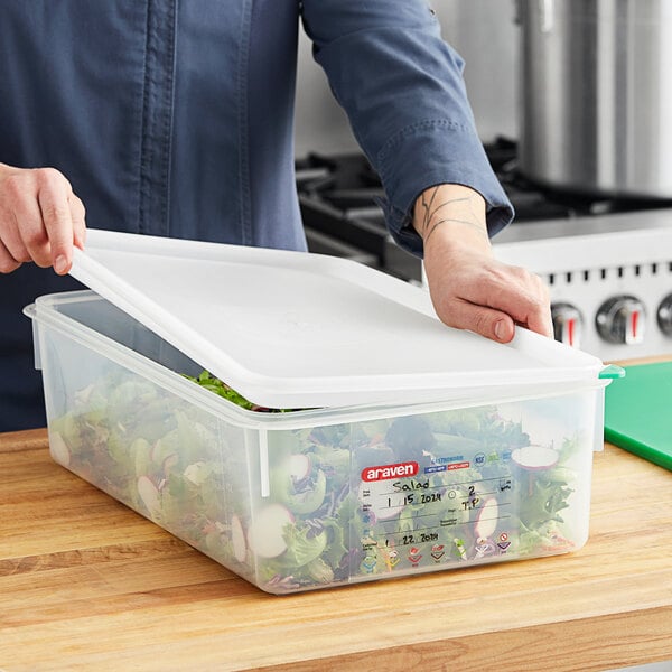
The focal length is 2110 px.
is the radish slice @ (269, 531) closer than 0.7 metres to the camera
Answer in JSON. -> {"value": false}
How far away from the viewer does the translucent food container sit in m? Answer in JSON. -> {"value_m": 1.74}
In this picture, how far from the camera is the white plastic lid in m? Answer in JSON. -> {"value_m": 1.94}
